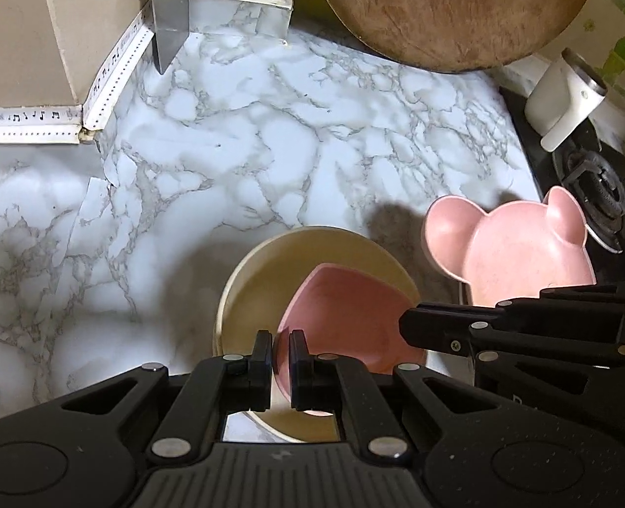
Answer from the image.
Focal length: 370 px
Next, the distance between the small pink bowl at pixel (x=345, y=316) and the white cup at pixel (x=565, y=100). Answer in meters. Roughly 0.461 m in a straight line.
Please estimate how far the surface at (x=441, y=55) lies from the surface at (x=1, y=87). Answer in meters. Close to 0.518 m.
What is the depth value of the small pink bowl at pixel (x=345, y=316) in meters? Roughly 0.183 m from the viewpoint.
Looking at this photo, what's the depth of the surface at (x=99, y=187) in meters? Estimated at 0.276 m.
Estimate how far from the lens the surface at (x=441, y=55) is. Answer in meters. It's 0.445 m away.
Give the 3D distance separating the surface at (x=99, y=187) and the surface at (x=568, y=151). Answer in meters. About 0.649 m apart.
